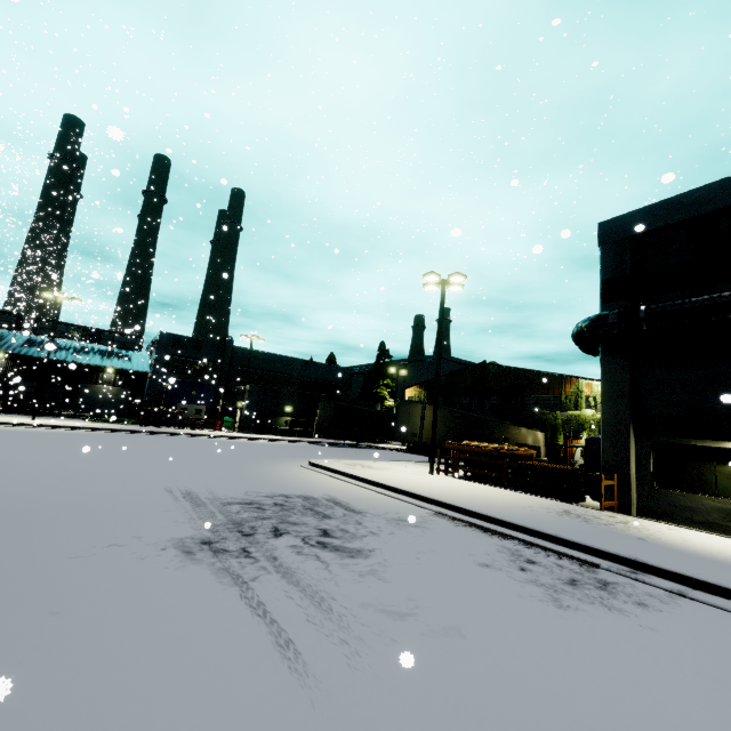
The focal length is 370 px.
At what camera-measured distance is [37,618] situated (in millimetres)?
3756

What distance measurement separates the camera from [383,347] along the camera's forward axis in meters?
51.7

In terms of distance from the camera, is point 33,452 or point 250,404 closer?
point 33,452

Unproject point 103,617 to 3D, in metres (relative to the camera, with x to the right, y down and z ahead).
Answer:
(-2.78, 2.68, 3.88)

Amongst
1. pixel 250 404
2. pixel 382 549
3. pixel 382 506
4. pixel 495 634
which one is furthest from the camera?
pixel 250 404

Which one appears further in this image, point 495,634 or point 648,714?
point 495,634

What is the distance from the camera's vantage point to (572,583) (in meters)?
6.17

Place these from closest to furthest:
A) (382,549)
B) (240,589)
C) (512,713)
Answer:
(512,713), (240,589), (382,549)

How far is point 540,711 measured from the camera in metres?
3.13

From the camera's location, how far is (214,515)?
8.09m

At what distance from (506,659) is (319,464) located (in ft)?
45.8

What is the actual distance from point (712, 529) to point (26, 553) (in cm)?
1618

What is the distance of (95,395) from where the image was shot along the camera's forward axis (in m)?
42.5

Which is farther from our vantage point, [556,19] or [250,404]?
[250,404]

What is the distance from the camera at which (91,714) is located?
8.73 feet

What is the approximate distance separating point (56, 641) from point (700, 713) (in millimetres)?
5951

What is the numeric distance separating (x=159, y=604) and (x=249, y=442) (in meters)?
26.6

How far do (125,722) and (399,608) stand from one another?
3.04 m

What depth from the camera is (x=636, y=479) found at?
1244 centimetres

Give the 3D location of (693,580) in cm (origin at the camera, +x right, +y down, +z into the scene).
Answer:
(563, 369, 626)

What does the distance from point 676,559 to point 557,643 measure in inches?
197

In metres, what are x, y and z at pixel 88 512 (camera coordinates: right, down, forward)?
(-5.65, 2.99, 7.45)

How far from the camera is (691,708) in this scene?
3.35 metres
